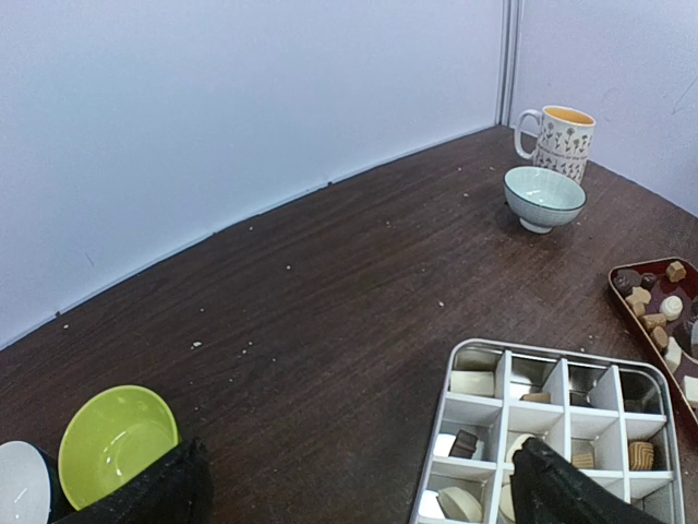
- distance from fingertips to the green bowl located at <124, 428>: 0.268 m
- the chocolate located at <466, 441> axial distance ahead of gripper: 0.099 m
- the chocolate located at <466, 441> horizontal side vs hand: right
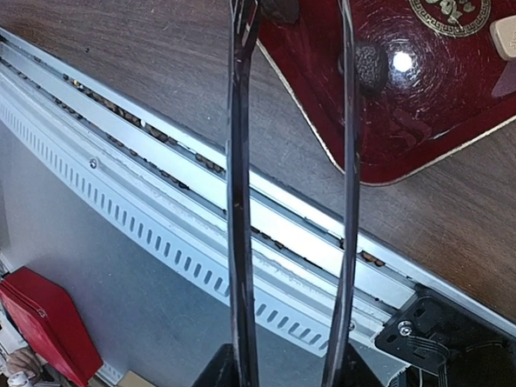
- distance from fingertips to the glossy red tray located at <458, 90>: 0.170 m
